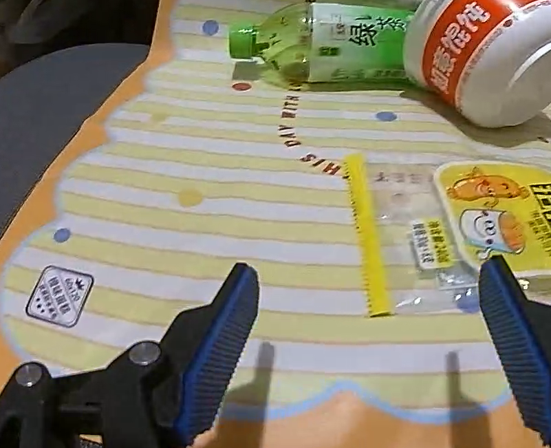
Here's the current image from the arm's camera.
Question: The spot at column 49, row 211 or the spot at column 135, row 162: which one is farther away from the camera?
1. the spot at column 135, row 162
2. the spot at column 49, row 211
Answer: 1.

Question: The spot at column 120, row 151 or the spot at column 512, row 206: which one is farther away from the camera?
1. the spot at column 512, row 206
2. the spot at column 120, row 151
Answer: 2.

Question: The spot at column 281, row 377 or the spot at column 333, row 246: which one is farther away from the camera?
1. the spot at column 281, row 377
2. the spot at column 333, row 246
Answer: 2.

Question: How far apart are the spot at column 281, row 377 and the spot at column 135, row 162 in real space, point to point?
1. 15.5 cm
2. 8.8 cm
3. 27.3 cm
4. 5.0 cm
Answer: 1.

